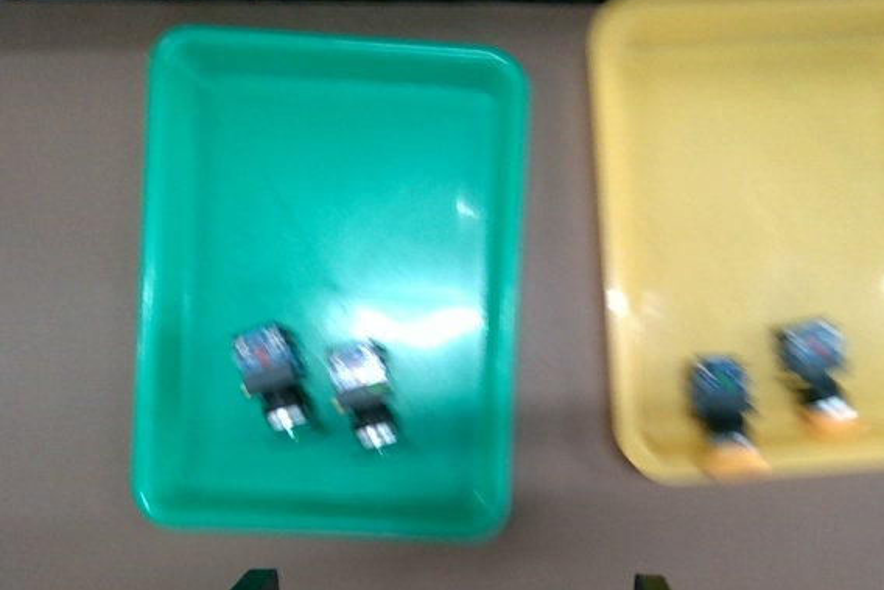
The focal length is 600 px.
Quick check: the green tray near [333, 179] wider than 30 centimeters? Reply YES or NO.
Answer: NO.
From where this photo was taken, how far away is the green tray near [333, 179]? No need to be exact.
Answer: 43 centimeters.
